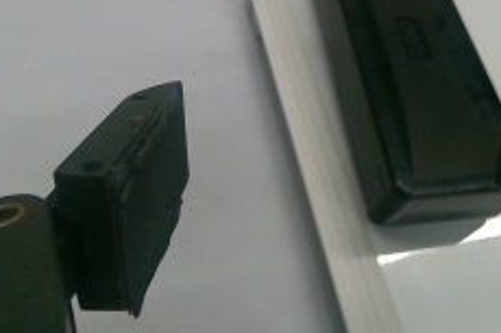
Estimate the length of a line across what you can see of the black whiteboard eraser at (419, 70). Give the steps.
True size: about 5.4 cm
Endpoints: (336, 92), (478, 56)
Apparent size = sqrt((478 - 336)^2 + (92 - 56)^2) = 146 px
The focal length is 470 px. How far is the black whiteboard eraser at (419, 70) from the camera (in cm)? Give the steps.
Depth = focal length * true size / apparent size = 470 * 5.4 / 146 = 17.4 cm
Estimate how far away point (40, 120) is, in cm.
17.6
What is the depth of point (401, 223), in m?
0.161
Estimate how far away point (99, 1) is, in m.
0.214
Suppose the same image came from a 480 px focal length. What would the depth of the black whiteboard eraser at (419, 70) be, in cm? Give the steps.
Depth = focal length * true size / apparent size = 480 * 5.4 / 146 = 17.8 cm
